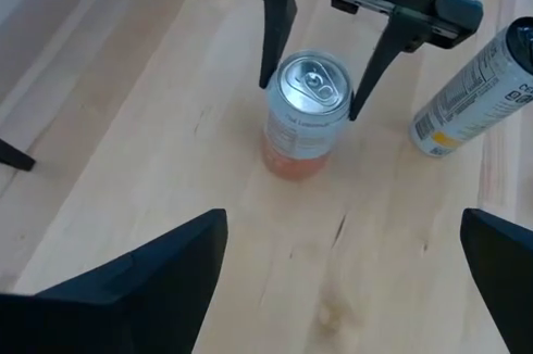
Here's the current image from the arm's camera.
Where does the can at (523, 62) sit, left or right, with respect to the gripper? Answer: The can at (523, 62)? right.
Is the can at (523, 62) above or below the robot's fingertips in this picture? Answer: The can at (523, 62) appears above the robot's fingertips in the picture.
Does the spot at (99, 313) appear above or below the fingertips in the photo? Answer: In the photo, the spot at (99, 313) is below the fingertips.
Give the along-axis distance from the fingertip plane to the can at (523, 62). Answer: 160 mm ahead.
